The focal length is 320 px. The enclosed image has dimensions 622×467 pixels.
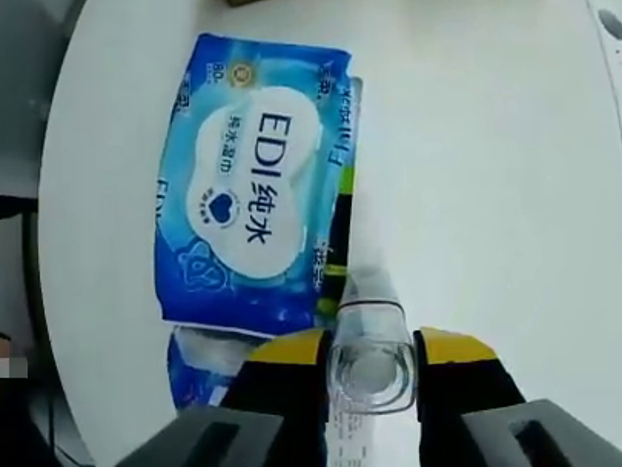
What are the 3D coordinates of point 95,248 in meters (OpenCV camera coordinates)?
(-0.188, 0.019, 0.236)

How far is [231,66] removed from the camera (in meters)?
0.175

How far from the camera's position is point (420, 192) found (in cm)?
20.4

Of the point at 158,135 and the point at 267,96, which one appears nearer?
the point at 267,96

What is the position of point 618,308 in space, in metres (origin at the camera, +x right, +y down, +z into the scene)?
(0.264, 0.081, 0.185)

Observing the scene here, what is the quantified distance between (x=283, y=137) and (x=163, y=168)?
0.081m

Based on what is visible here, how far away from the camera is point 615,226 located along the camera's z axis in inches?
7.24

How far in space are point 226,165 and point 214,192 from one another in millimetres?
17

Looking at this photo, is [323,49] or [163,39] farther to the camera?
[163,39]

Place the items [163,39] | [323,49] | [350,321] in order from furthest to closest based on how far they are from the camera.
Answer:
[163,39]
[323,49]
[350,321]

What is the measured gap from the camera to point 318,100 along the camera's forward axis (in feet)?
0.572

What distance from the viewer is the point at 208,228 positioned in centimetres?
18.3

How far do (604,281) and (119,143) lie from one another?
42.4 cm

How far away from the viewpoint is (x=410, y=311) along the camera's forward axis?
0.208 metres

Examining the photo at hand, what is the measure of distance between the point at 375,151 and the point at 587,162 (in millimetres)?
179

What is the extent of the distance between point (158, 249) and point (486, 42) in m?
0.278

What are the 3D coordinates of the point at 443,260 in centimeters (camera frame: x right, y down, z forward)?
(8.7, 2.0, 20.4)

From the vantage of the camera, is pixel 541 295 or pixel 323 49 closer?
pixel 323 49

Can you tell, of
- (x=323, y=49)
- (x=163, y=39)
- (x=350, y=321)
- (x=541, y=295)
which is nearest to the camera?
(x=350, y=321)

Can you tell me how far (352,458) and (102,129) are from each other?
0.307 metres

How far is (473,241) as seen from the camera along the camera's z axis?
20.1 centimetres

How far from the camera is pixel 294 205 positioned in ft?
0.590

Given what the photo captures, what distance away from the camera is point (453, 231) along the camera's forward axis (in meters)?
0.202
